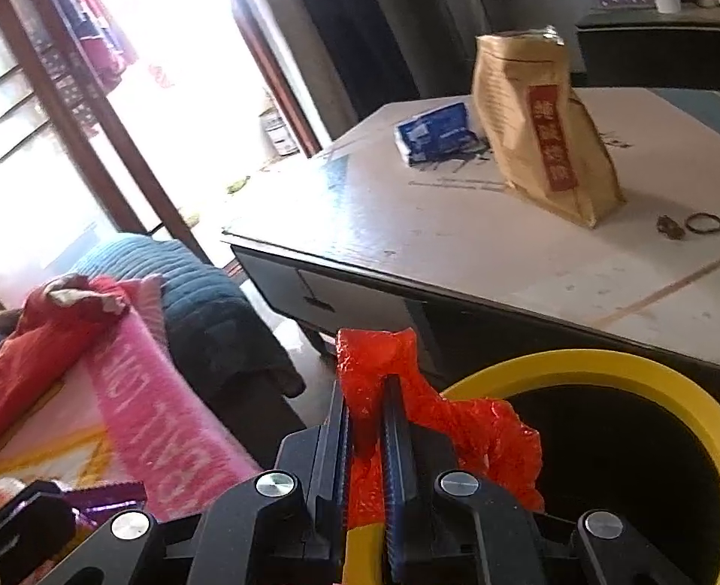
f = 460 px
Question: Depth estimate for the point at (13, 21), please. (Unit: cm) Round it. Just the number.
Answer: 110

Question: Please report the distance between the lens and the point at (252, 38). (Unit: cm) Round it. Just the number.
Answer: 173

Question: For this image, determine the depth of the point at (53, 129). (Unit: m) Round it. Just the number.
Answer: 1.36

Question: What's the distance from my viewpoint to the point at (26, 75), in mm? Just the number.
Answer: 1212

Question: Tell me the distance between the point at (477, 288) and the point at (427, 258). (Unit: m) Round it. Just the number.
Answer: 0.11

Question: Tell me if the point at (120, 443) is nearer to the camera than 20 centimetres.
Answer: No

